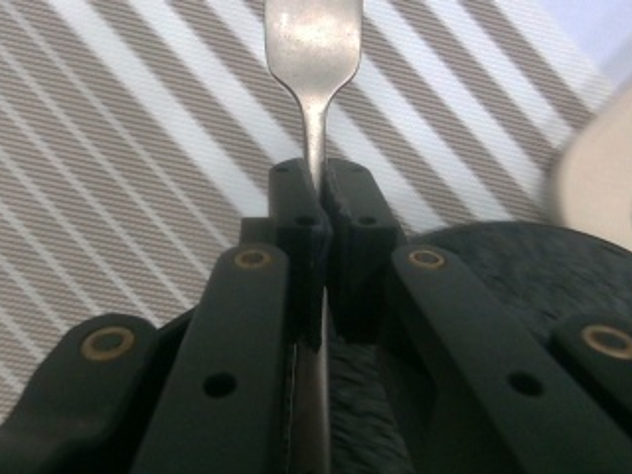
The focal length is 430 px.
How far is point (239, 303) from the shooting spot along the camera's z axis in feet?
0.224

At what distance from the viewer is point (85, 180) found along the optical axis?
0.153m

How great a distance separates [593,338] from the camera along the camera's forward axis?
66 mm

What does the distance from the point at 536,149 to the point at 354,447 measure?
13.5 centimetres

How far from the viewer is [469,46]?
0.177 m

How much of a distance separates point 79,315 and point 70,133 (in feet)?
0.221

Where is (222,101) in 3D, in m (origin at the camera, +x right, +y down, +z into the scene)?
(-0.036, -0.052, 0.162)

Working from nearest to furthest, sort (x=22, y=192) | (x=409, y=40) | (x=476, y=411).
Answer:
(x=476, y=411) < (x=22, y=192) < (x=409, y=40)

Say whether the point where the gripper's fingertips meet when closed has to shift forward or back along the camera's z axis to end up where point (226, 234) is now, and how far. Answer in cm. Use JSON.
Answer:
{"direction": "forward", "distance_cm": 5.2}

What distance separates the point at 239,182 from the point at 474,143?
9.5cm

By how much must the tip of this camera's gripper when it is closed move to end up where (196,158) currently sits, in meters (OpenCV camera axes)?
(-0.043, -0.025, 0.052)

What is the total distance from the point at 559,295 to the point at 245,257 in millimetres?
124

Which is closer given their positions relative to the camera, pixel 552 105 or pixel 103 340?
pixel 103 340

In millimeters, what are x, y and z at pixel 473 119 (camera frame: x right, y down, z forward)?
(62, -47, 176)

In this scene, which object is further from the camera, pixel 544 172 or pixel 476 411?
pixel 544 172

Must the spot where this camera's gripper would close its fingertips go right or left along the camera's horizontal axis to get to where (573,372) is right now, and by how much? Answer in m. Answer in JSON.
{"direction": "right", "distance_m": 0.039}

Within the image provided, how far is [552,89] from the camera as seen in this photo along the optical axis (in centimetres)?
18.2

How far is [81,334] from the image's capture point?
0.062m

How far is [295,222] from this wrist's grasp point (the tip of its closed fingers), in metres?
0.019

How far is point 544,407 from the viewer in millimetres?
52

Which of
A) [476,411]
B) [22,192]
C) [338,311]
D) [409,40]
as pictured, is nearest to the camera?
[476,411]

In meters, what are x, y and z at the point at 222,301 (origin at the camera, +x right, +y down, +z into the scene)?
(-0.015, 0.010, 0.068)

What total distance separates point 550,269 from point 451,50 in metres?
0.093

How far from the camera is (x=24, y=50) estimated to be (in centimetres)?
15.2

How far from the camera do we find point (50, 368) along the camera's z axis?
0.056m

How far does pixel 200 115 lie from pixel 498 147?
0.119 meters

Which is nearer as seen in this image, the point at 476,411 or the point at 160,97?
the point at 476,411
